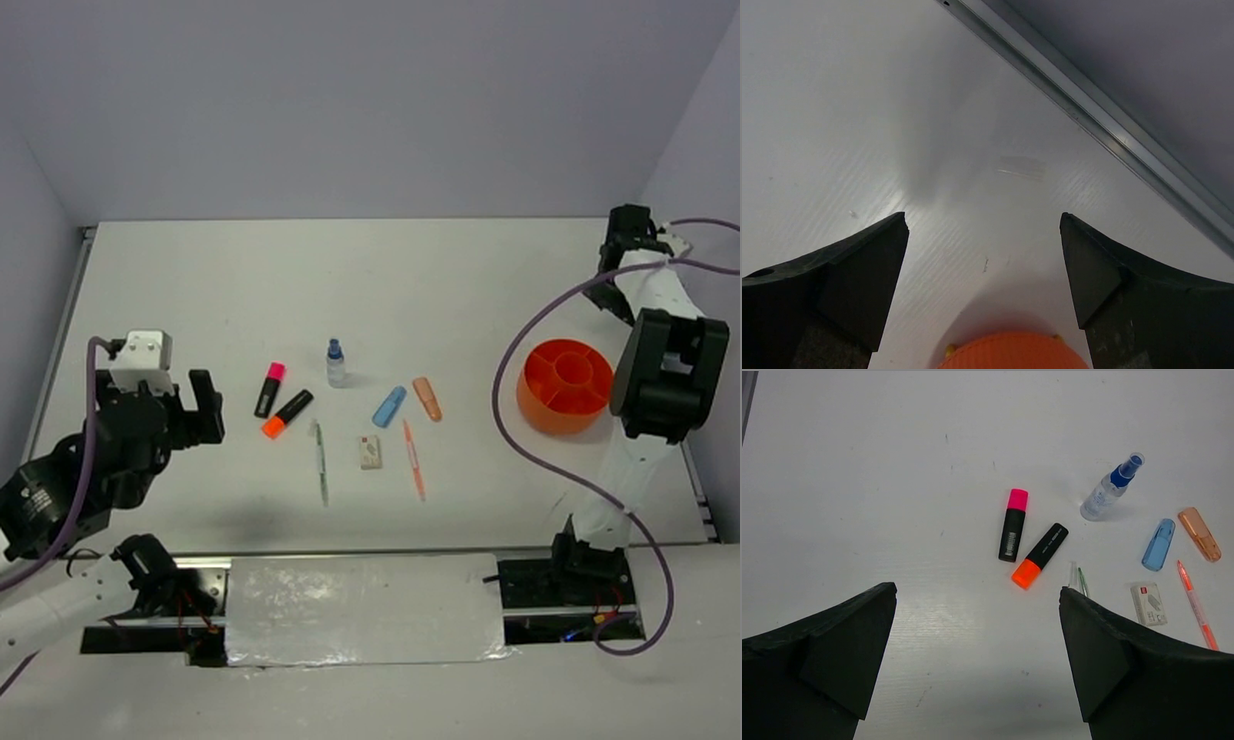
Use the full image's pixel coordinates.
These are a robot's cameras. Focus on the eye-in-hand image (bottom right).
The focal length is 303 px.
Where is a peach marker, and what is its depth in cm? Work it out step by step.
Position in the image: (1198, 532)
Opposite edges: (1184, 509), (1218, 560)
Span in the image = sqrt((1218 - 1184)^2 + (560 - 509)^2) = 61 px
Actual span: about 8.5 cm
Distance = focal length * actual span / span in the image = 303 * 8.5 / 61 = 42.2 cm
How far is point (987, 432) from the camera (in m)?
0.469
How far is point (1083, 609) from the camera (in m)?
0.110
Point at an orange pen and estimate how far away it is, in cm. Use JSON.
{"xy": [1195, 608], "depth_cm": 40.8}
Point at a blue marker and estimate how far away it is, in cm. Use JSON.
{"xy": [1158, 544], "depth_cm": 42.1}
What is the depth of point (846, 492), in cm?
42.2
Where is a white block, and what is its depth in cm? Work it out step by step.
Position in the image: (1149, 604)
Opposite edges: (1142, 583), (1154, 626)
Span in the image = sqrt((1154 - 1142)^2 + (626 - 583)^2) = 45 px
Actual span: about 5.6 cm
Distance = focal length * actual span / span in the image = 303 * 5.6 / 45 = 37.7 cm
